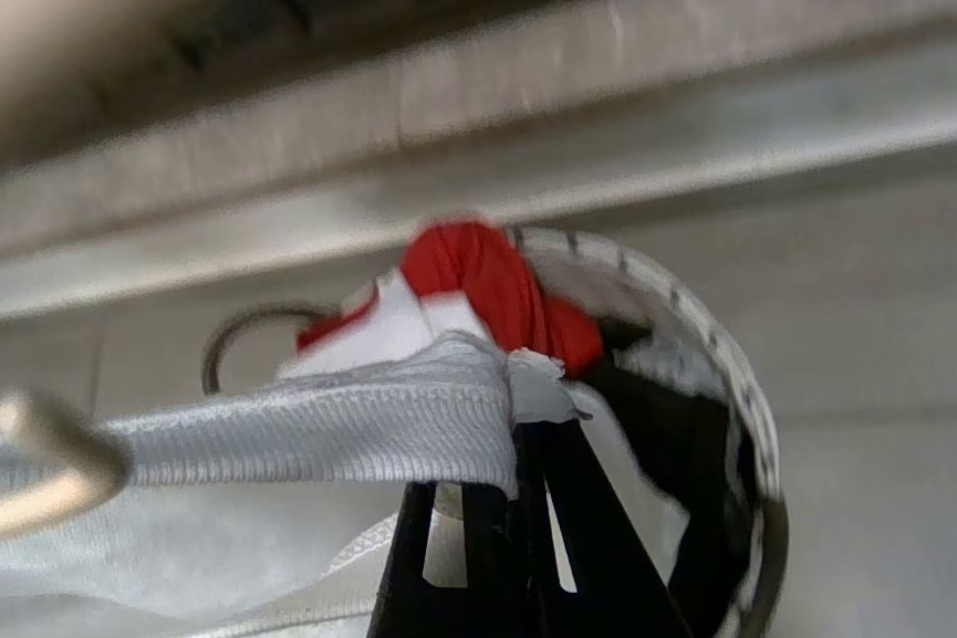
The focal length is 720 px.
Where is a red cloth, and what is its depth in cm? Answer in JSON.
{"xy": [460, 258], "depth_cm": 47.4}
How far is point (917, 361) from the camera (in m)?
0.679
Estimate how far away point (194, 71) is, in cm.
68.3
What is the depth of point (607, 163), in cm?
71.6
